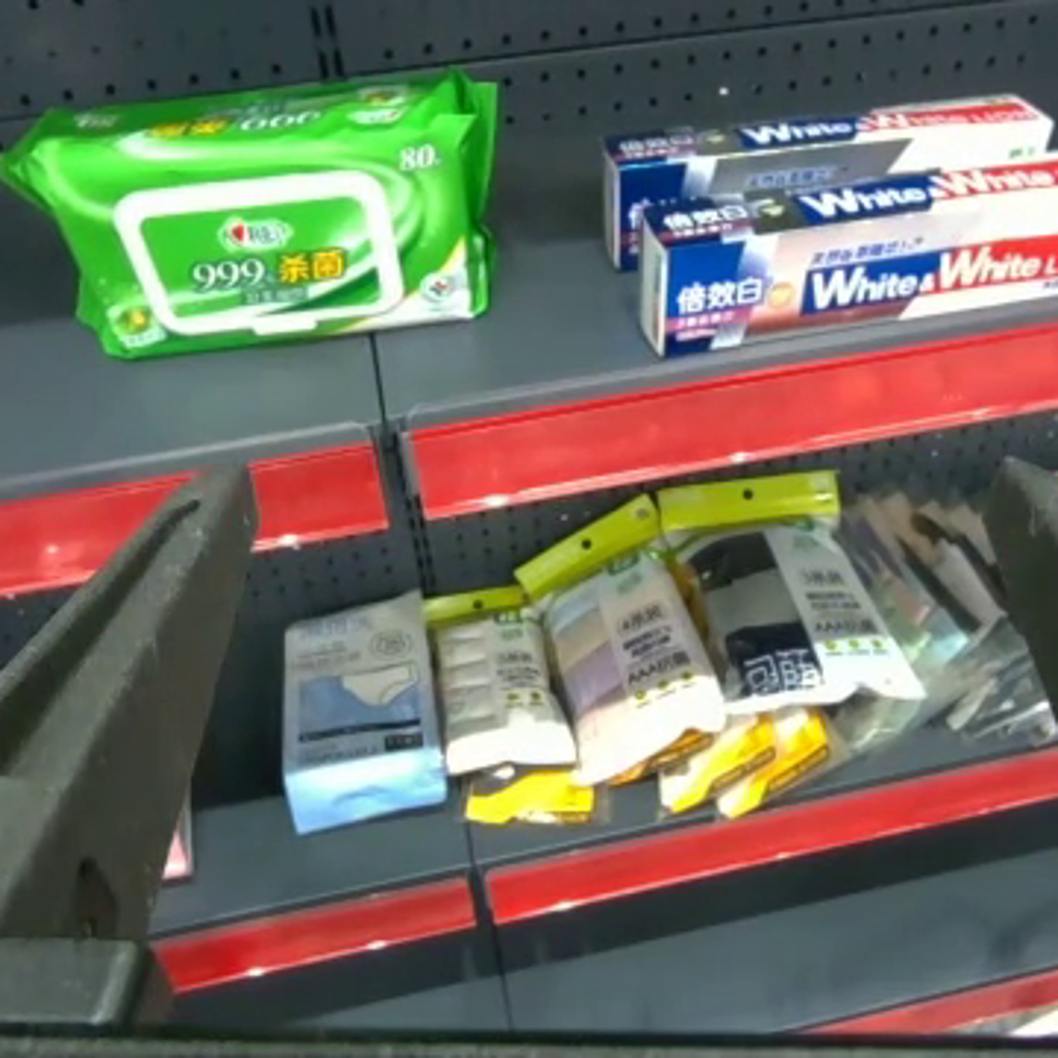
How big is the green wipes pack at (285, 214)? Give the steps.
True size ≈ 18.5 cm
Opposite edges: (64, 238), (485, 193)
Size in pixels = sqrt((485 - 64)^2 + (238 - 193)^2) = 423 px
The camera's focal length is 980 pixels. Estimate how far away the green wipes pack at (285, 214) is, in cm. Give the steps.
Depth = focal length * true size / size in pixels = 980 * 18.5 / 423 = 42.9 cm
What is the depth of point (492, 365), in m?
0.443
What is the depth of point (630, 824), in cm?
71.9
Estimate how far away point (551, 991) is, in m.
0.967
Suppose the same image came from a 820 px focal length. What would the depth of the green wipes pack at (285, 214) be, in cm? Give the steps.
Depth = focal length * true size / size in pixels = 820 * 18.5 / 423 = 35.9 cm
